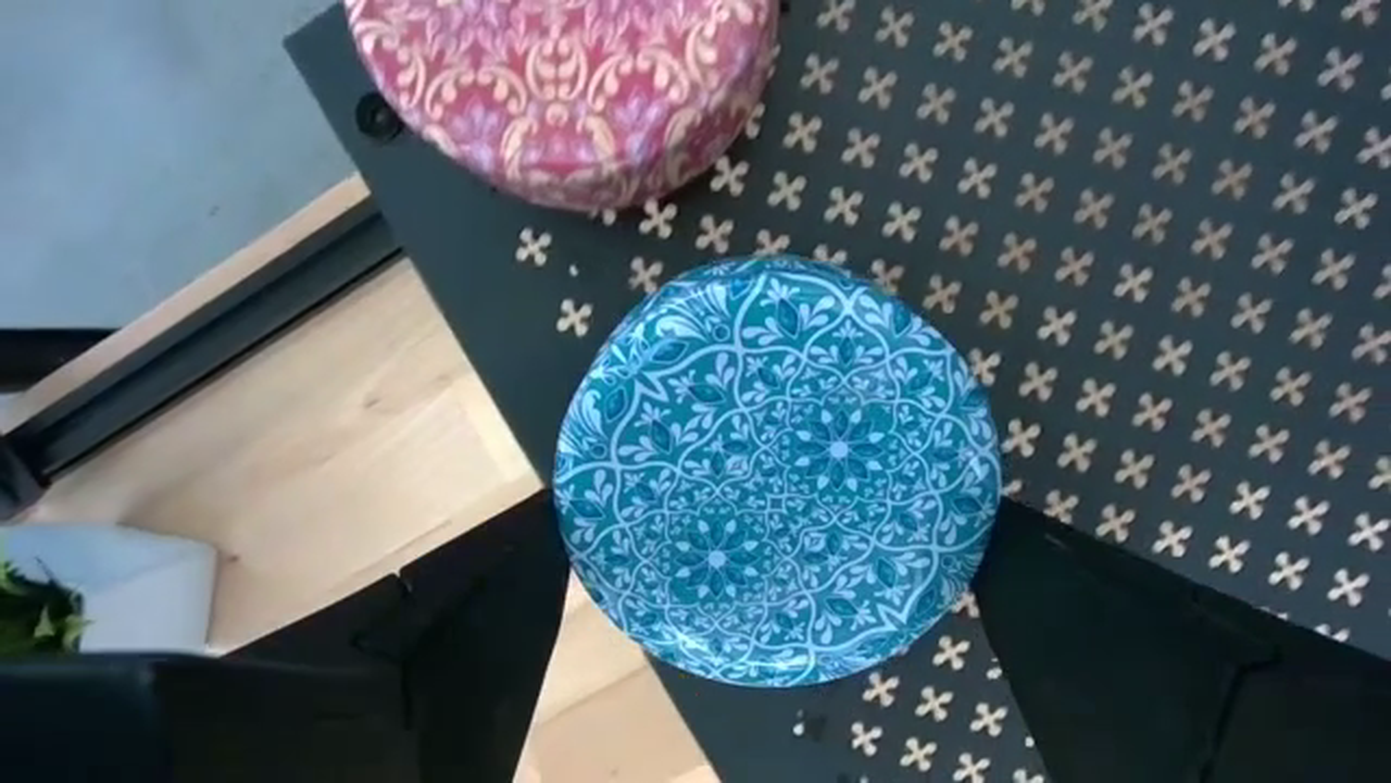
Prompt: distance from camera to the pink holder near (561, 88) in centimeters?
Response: ~9.8 cm

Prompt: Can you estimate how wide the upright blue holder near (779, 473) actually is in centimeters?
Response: ~6.2 cm

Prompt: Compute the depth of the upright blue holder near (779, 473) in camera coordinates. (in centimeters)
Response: ~9.7 cm

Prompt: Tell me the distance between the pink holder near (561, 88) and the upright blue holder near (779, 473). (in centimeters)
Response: ~6.1 cm

